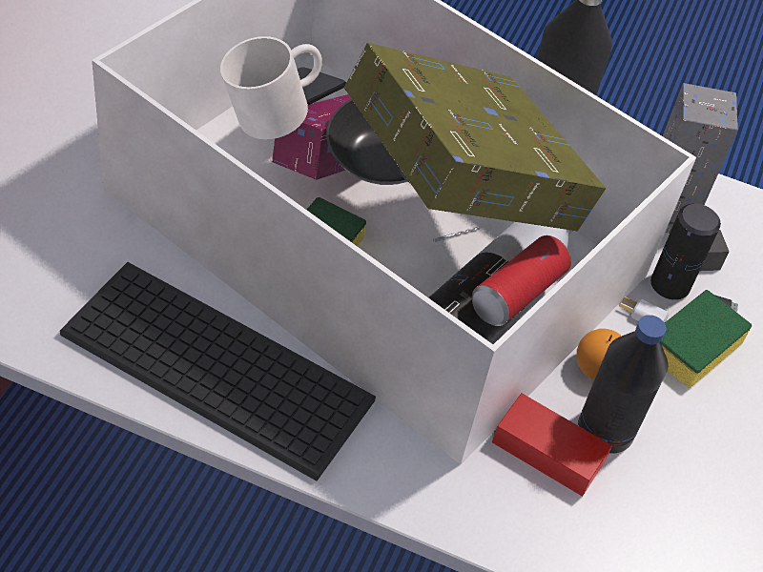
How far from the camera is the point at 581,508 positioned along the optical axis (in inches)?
56.36

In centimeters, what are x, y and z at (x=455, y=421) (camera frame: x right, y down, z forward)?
(8.2, 15.1, 140.6)

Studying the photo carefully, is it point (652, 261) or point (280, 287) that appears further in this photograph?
point (652, 261)

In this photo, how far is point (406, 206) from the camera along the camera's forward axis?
1.694 meters

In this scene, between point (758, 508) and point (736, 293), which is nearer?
point (758, 508)

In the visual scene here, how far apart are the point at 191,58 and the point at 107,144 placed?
161 mm

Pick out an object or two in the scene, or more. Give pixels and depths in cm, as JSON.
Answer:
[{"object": "can", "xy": [685, 251], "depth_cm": 156.9}, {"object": "mug", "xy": [274, 98], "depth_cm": 151.6}]

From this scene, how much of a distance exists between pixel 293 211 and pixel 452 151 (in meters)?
0.189

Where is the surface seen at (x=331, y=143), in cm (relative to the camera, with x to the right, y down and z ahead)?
(-6.1, -17.5, 155.5)

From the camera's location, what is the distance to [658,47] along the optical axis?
340.6cm

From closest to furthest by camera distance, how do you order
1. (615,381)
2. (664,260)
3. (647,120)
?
(615,381)
(664,260)
(647,120)

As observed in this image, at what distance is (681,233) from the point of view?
5.105 feet

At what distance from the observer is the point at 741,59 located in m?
3.410

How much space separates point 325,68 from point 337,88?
0.484 ft

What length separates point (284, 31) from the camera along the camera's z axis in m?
1.775

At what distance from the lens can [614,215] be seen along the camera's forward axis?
163.3 centimetres

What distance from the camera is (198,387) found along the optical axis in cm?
145.9

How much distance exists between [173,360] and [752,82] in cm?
232.7
